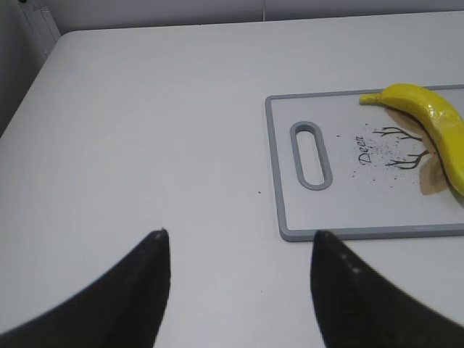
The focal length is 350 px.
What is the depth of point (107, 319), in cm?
7.0
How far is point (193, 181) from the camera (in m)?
0.433
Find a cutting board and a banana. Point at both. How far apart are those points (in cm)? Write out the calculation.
Cutting board: pixel (374, 156), depth ≈ 43.7 cm
Banana: pixel (429, 108), depth ≈ 44.3 cm
Difference across the image ≈ 9.1 cm
Depth difference = 44.3 − 43.7 = 0.6 cm
Distance = √(difference across the image² + depth difference²) = √(9.1² + 0.6²) = 9.1 cm
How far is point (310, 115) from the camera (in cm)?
49.0
